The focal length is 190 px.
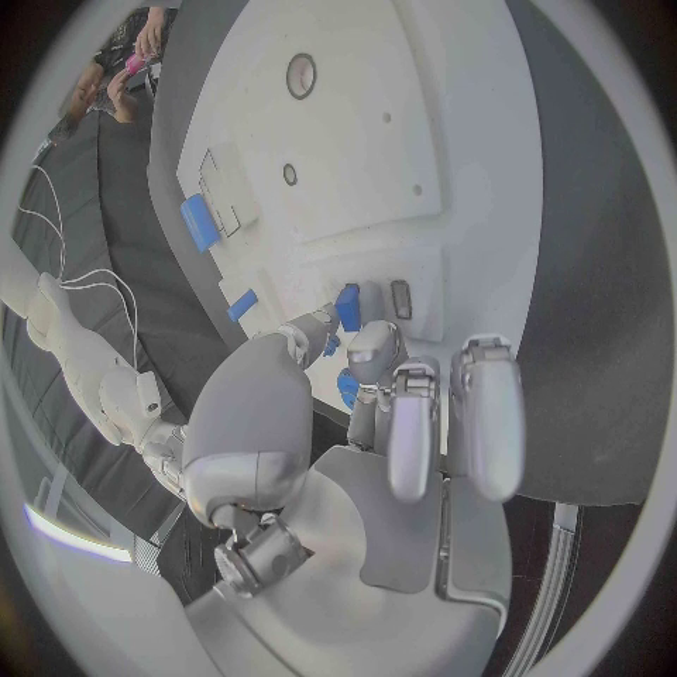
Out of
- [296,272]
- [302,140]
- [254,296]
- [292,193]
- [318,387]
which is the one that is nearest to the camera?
[302,140]

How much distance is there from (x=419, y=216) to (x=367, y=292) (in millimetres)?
52

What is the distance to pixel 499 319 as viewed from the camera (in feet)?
0.29

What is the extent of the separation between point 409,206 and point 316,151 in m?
0.06

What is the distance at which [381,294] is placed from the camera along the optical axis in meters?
0.12

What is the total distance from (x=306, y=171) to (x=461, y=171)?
88mm

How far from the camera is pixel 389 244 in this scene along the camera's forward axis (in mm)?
107

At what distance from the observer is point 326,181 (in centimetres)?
9.8

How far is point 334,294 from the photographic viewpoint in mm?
151

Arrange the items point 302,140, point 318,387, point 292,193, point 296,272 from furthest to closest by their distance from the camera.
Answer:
point 318,387 > point 296,272 > point 292,193 > point 302,140

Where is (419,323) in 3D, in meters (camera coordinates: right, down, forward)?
(0.051, -0.009, 0.119)

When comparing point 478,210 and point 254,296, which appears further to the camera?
point 254,296

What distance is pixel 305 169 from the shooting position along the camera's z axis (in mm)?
100

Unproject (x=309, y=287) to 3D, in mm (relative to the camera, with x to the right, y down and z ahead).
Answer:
(-29, -40, 169)

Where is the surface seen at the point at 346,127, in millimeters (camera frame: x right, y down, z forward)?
(2, -87, 74)

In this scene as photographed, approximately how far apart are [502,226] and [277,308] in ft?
0.73

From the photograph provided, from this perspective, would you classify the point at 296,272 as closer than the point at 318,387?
Yes

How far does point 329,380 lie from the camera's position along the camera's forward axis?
0.903ft

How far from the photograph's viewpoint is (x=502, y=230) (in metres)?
0.07

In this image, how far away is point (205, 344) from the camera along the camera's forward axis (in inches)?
38.68

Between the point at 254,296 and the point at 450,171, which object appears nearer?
the point at 450,171

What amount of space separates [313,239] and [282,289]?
87 millimetres

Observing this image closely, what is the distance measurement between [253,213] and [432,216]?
152 millimetres
